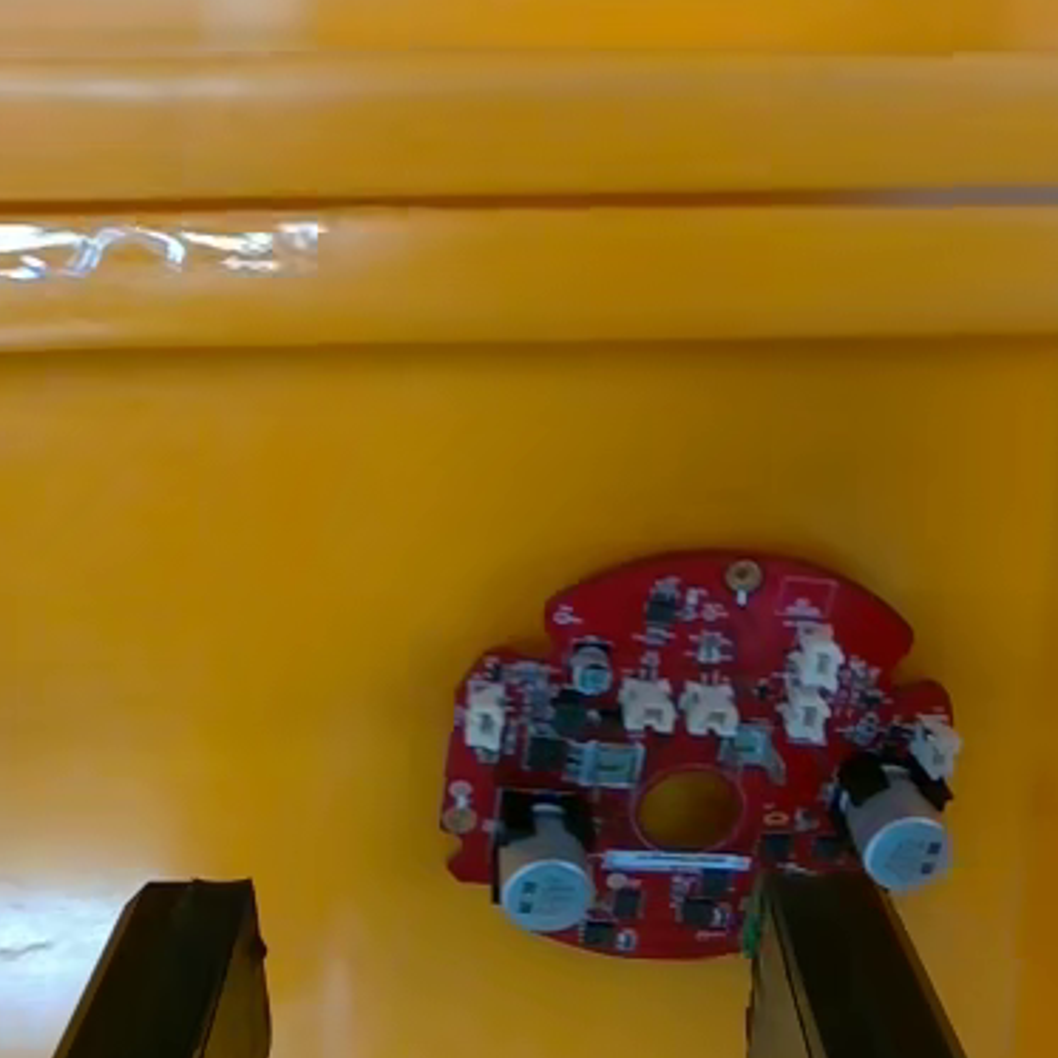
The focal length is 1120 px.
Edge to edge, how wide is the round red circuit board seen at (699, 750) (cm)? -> About 9.0cm, judging by the image.
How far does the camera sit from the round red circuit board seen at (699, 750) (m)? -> Estimated at 0.200m.
